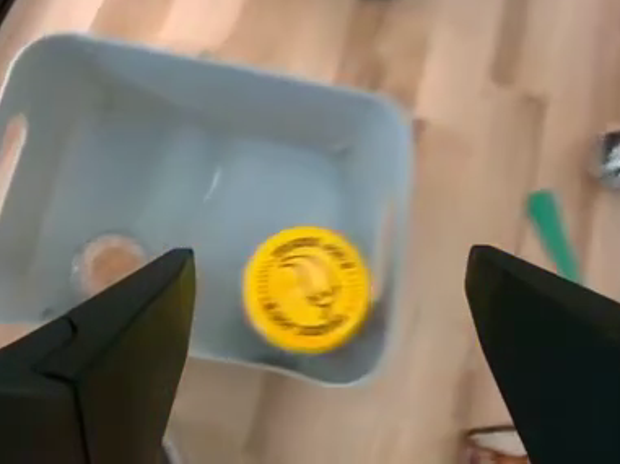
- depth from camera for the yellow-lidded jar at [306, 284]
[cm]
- I'd estimate 20.2cm.
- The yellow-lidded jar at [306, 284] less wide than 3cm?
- No.
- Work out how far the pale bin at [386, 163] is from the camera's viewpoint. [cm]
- Depth: 27.6cm.
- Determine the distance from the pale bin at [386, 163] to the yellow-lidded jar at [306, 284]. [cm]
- Estimated: 9.9cm.
